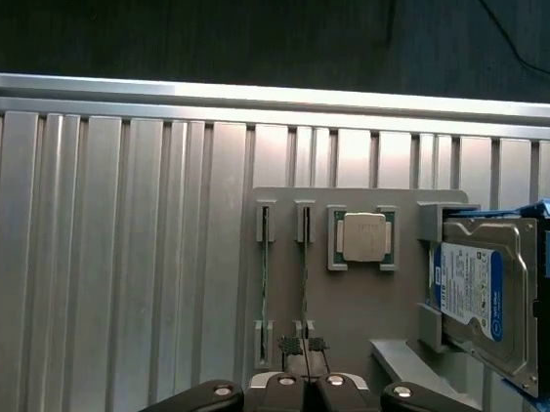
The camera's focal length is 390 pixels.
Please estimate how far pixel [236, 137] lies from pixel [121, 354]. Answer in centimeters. 23.1 cm
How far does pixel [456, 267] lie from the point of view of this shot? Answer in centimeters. 29.9 cm
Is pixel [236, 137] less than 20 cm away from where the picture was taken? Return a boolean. false
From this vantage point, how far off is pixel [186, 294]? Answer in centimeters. 36.2 cm
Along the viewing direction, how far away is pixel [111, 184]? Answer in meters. 0.366 m
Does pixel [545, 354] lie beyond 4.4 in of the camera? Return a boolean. true
